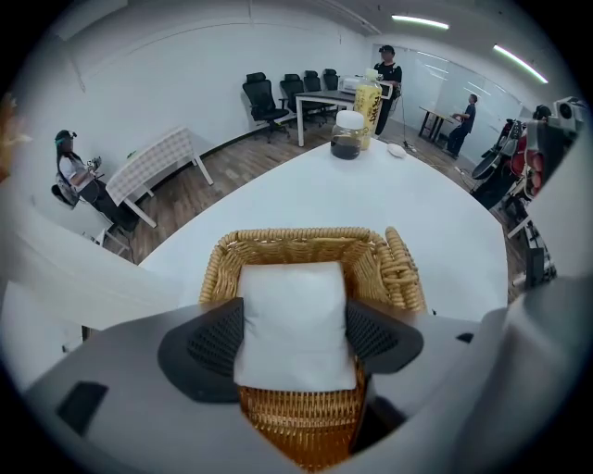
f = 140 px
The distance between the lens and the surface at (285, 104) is 82.0 inches.
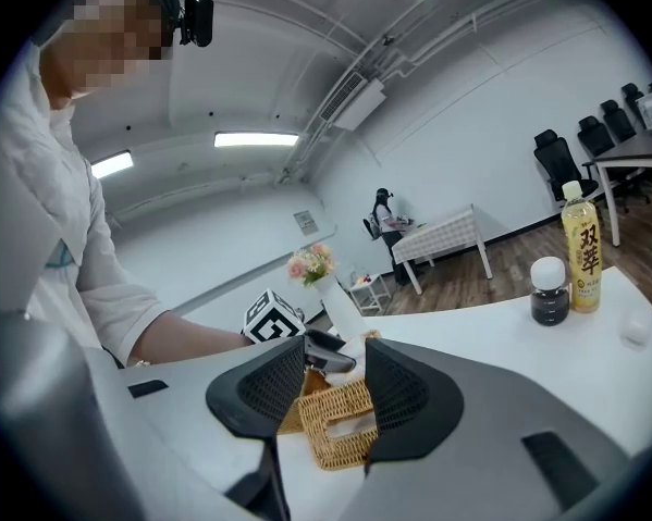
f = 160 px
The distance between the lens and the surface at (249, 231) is 110.5 inches.
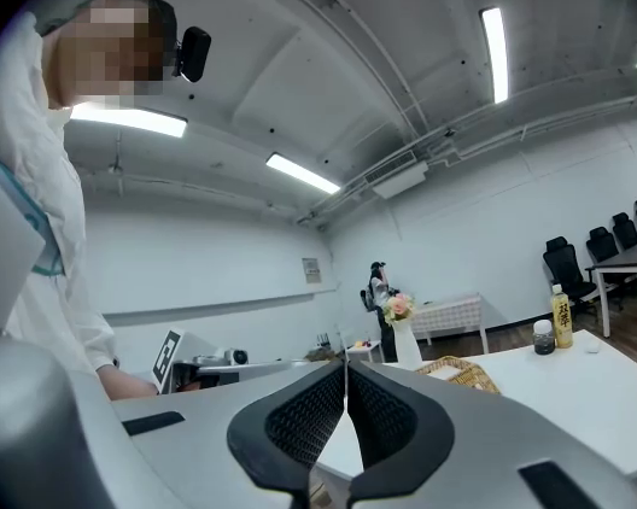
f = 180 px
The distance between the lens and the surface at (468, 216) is 92.2 inches.
